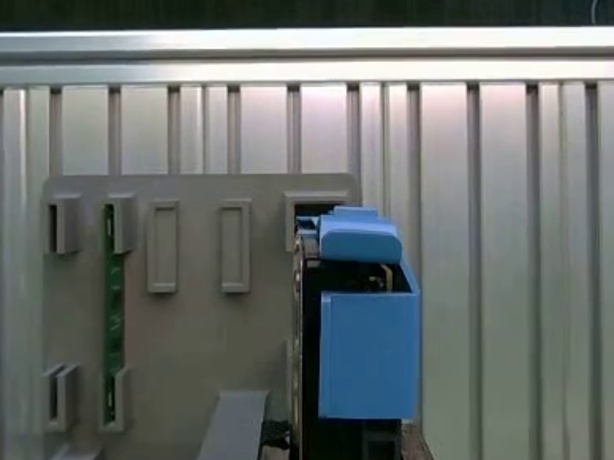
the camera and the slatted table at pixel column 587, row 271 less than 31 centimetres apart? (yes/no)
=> no
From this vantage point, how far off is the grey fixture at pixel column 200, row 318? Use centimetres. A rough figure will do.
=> 41
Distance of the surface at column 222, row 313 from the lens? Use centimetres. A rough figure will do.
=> 41
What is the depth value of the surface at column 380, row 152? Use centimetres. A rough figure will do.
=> 41
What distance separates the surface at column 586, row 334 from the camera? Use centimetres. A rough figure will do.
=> 42
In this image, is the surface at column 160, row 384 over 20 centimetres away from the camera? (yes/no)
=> yes
